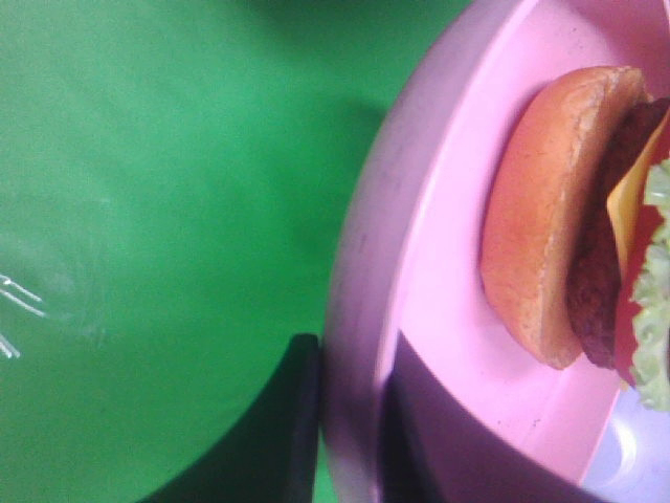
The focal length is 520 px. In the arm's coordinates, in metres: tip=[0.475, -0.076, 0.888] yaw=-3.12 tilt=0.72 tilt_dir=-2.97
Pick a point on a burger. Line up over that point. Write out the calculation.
Burger: pixel (555, 210)
Spot straight below the gripper: (126, 247)
Offset right in the image ≈ 0.061 m
Offset up in the image ≈ 0.032 m
Image right, in the arm's axes = (cos(yaw), sin(yaw)) = (cos(-3.12), sin(-3.12)) = (-1.000, -0.022)
Image up, in the arm's axes = (-sin(yaw), cos(yaw)) = (0.022, -1.000)
Move = offset right × image right + offset up × image up = 0.061 × (-1.000, -0.022) + 0.032 × (0.022, -1.000) = (-0.060, -0.033) m
Goal = tip + move = (0.475, -0.076) + (-0.060, -0.033) = (0.415, -0.109) m
Length of the move = √((-0.060)² + (-0.033)²) = 0.068 m
Already lined up (within 0.02 m)? 0.068 ≥ 0.02, so no
